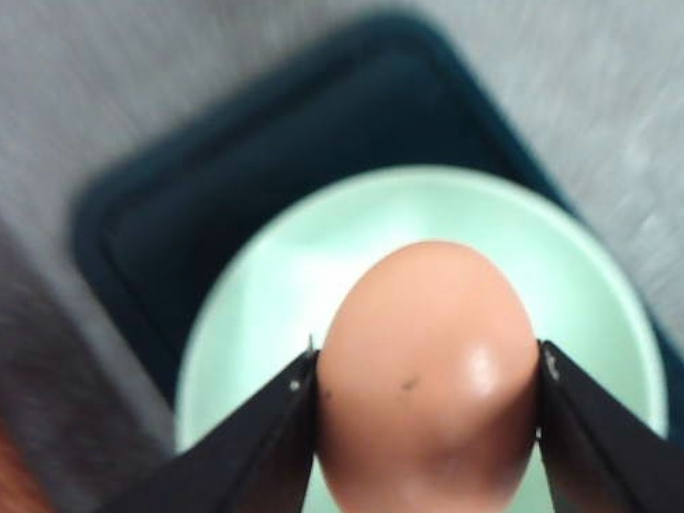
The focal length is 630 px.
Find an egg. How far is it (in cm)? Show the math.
Position in the image: (427, 392)
Edge pixels: (319, 394), (534, 394)
Apparent size = 534 - 319 = 215 px
Real size ≈ 3.8 cm
Distance = focal length * real size / apparent size = 630 * 3.8 / 215 = 11.1 cm
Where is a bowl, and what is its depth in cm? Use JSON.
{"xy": [587, 314], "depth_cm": 19.2}
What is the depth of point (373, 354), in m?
0.107
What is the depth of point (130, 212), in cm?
23.0
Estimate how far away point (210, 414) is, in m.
0.180
